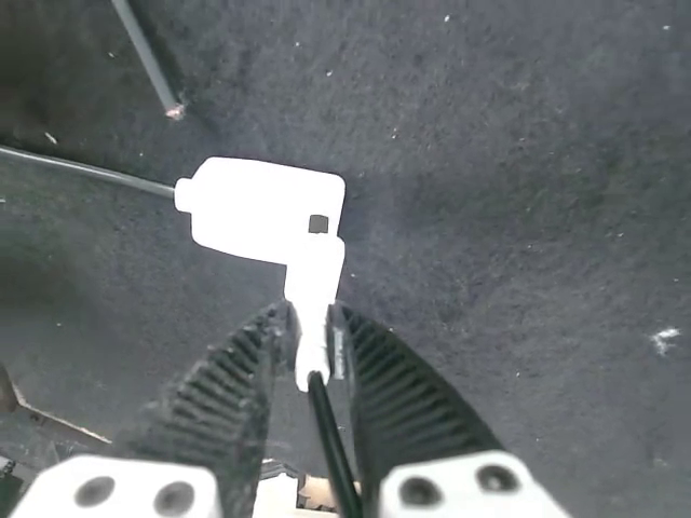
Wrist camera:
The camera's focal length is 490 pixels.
Input: So which is further, point (177, 325) or the white two-prong plug near (314, 271)?
Output: Between point (177, 325) and the white two-prong plug near (314, 271), the object deeper in the scene is point (177, 325).
Input: Depth of the outlet socket near (265, 210) from the viewer?
Output: The outlet socket near (265, 210) has a depth from the camera of 15.9 cm.
Input: How far away does point (294, 66) sit from the point where this was shot?
Output: Point (294, 66) appears at a camera distance of 15.4 cm.
Input: Tell me the distance between the outlet socket near (265, 210) and the white two-prong plug near (314, 271).
Output: The actual distance between the outlet socket near (265, 210) and the white two-prong plug near (314, 271) is close to 3.0 cm.
Input: the depth at point (192, 235)?
Output: In camera coordinates, point (192, 235) has a depth of 18.8 cm.
